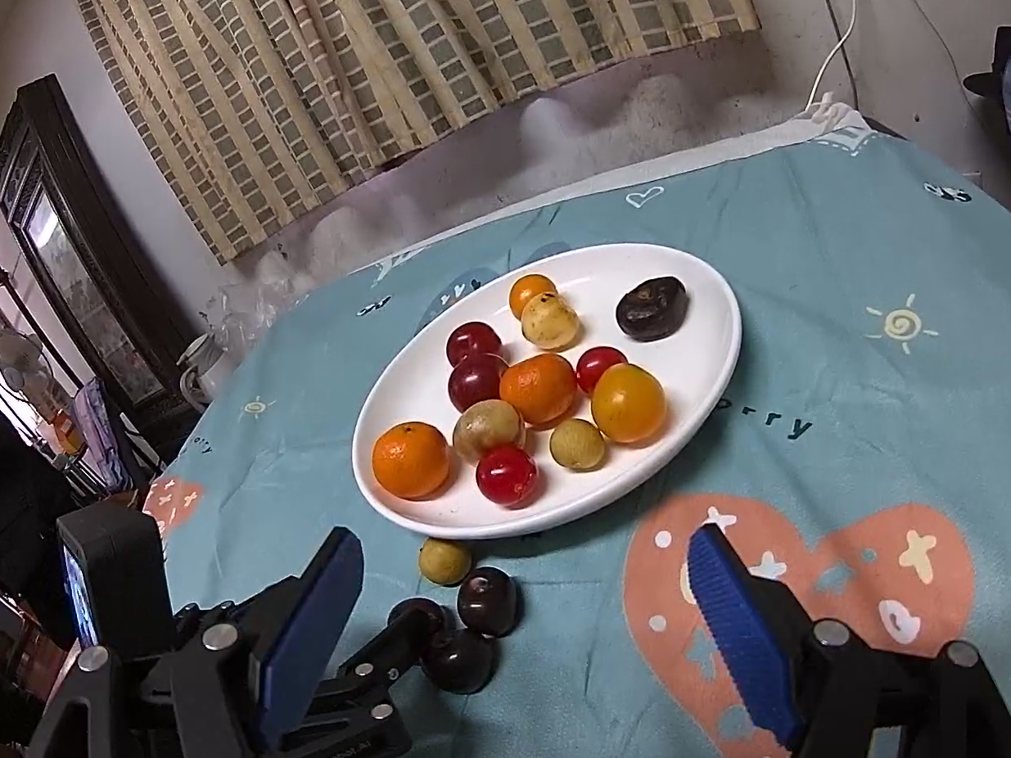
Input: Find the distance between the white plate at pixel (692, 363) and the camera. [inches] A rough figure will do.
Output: It's about 11 in away.
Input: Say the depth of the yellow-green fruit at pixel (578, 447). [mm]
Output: The camera is 245 mm from the yellow-green fruit at pixel (578, 447).
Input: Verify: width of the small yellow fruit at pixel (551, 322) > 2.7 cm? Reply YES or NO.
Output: YES.
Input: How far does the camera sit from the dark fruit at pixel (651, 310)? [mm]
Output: Its depth is about 299 mm.
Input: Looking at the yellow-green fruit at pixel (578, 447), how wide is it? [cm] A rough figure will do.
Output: The yellow-green fruit at pixel (578, 447): about 3 cm.
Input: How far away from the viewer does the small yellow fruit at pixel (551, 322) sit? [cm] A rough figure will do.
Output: Its depth is about 33 cm.
